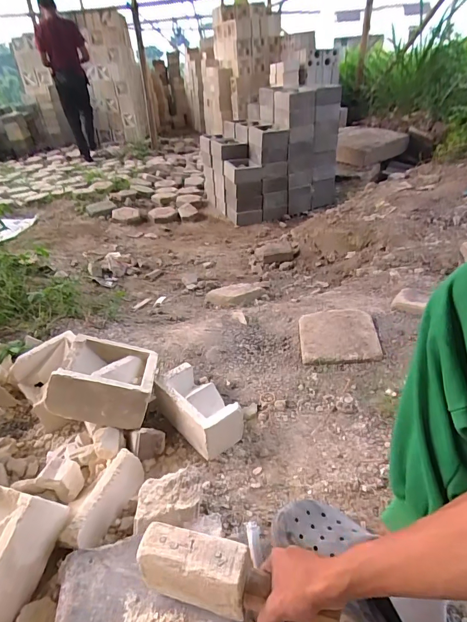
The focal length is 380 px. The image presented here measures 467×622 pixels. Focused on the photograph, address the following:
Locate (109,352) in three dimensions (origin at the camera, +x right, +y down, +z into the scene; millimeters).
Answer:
(-296, 99, 897)

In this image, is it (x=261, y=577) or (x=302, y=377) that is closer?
(x=261, y=577)

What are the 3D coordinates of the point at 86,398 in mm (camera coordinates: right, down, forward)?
(-298, 178, 763)

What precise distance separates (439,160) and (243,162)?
115.3cm

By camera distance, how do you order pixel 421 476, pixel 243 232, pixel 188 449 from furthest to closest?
pixel 243 232
pixel 188 449
pixel 421 476

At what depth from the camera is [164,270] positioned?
205.0 cm

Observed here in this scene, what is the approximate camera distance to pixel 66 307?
128.9 cm

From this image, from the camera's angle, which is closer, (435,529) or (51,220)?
(435,529)

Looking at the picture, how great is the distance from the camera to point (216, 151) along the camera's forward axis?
238.7 cm

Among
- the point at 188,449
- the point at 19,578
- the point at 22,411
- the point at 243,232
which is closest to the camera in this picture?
the point at 19,578

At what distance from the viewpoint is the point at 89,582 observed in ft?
1.795

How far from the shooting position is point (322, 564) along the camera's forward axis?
1.358ft

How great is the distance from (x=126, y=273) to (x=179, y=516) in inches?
61.31

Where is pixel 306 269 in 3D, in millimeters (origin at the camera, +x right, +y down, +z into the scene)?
(373, -213, 1925)

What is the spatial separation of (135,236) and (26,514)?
200.7cm

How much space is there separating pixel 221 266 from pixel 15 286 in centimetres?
104.1

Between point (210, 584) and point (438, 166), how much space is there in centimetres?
235.0

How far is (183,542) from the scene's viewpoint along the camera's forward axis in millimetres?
473

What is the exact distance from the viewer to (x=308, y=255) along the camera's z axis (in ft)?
6.609

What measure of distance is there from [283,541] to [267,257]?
5.228ft

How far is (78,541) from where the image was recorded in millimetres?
601

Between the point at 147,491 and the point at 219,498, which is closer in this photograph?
the point at 147,491

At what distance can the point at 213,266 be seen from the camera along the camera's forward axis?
2.093 meters
